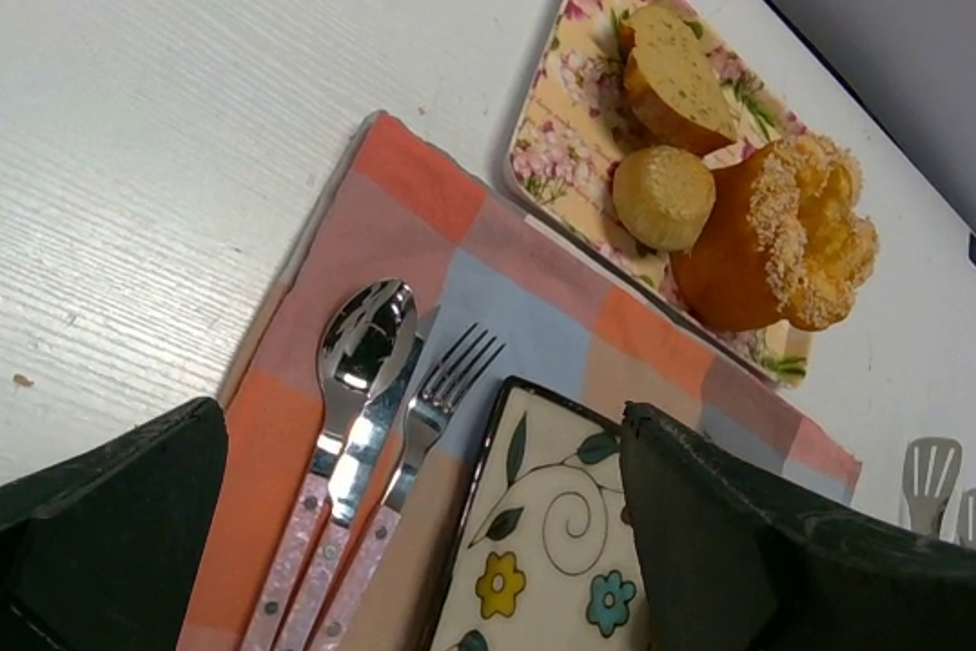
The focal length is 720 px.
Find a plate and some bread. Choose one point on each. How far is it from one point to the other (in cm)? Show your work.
Plate: at (574, 135), depth ≈ 44.0 cm
Bread: at (663, 185), depth ≈ 42.1 cm
Offset in the image plane ≈ 6.1 cm
Depth offset = 44.0 - 42.1 = 1.9 cm
Distance = sqrt(offset in the image plane^2 + depth offset^2) = sqrt(6.1^2 + 1.9^2) = 6.4 cm
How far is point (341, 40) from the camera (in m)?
0.362
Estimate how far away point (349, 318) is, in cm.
32.7
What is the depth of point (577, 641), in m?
0.385
